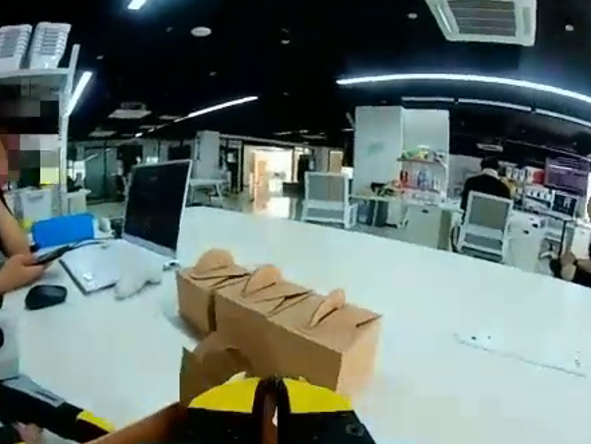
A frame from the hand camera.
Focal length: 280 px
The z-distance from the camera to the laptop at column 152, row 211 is 71.9 cm.
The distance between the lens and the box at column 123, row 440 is 11.5 cm.
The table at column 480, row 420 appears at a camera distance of 20.6 cm.
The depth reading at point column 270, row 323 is 28.8 cm.
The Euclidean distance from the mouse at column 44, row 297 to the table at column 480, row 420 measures 71.6 cm.
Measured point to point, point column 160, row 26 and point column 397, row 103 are 424.0 cm apart.
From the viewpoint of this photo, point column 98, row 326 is 35.0 cm away.
